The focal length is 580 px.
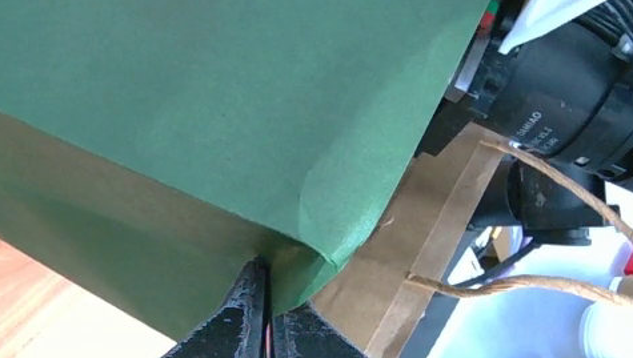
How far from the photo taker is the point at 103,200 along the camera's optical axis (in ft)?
0.465

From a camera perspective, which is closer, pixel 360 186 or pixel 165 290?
pixel 360 186

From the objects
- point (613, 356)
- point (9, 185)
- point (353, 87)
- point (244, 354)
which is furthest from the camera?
point (613, 356)

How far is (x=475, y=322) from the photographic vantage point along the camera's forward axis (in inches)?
23.42

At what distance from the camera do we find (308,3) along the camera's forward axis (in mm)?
152

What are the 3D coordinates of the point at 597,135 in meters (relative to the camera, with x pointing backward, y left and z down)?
(-0.192, -0.090, -0.014)

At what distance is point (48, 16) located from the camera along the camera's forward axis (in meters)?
0.145

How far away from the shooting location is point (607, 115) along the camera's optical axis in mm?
188

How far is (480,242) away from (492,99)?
0.440 m

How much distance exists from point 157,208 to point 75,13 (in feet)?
0.187

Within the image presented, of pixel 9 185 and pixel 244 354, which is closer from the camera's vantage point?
pixel 244 354

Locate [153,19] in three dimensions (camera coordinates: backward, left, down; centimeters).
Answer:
(-14.5, 4.1, -4.1)

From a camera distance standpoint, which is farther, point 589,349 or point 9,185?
point 589,349

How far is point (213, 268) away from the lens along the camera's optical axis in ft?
0.470

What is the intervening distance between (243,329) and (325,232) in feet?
0.102

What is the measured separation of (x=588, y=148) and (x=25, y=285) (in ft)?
0.947

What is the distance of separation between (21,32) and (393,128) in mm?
97

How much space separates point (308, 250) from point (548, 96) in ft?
0.369

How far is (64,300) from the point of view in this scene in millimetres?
327

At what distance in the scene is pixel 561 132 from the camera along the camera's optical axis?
0.198 m

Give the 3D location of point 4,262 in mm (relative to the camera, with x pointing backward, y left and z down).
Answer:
(-307, 174, 47)

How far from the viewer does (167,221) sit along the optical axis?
0.442ft

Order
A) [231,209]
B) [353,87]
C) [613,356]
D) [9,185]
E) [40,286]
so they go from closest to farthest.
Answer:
1. [231,209]
2. [353,87]
3. [9,185]
4. [40,286]
5. [613,356]
